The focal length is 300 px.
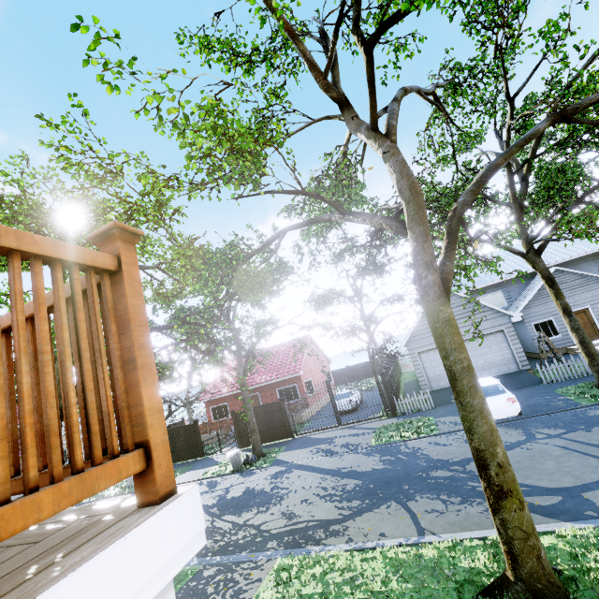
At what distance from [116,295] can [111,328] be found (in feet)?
0.49

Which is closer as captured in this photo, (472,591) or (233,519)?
(472,591)

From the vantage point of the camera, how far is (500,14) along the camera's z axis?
8938 mm

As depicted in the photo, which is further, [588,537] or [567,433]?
[567,433]

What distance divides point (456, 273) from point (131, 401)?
9.87m

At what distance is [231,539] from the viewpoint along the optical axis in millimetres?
9047

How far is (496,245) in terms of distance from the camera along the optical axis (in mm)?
8430

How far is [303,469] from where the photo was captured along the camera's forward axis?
526 inches

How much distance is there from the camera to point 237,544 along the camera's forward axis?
870 cm

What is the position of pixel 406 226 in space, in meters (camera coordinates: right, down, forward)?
(2.06, -1.40, 5.77)

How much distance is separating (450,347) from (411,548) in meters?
4.79

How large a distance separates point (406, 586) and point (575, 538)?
3158mm

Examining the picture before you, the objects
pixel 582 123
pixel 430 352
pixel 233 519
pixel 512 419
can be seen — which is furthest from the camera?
pixel 430 352

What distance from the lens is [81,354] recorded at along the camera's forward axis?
1002 millimetres

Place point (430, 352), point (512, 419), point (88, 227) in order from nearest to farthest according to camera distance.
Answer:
point (88, 227)
point (512, 419)
point (430, 352)

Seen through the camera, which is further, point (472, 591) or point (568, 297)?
point (568, 297)

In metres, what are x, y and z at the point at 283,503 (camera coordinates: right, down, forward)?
(-0.58, 7.15, 10.52)

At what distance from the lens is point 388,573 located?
19.4 feet

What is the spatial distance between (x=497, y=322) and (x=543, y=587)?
15.9 metres

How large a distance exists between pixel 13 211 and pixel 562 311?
66.2 ft

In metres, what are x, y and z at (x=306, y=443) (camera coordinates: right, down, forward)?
(0.40, 8.27, 17.23)

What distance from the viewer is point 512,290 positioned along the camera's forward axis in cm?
2453

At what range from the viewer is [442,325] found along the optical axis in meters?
5.17
